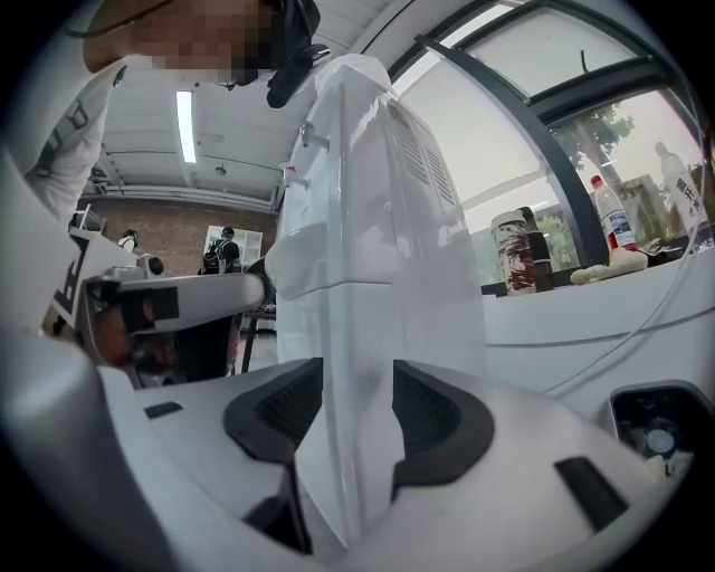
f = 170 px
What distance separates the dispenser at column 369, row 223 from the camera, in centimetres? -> 12.8
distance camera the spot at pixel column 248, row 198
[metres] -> 2.691
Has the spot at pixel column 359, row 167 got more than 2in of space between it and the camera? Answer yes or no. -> Yes.
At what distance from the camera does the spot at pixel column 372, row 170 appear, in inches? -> 5.7
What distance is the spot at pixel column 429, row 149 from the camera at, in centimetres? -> 27.0
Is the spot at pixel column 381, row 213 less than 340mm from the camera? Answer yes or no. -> Yes.
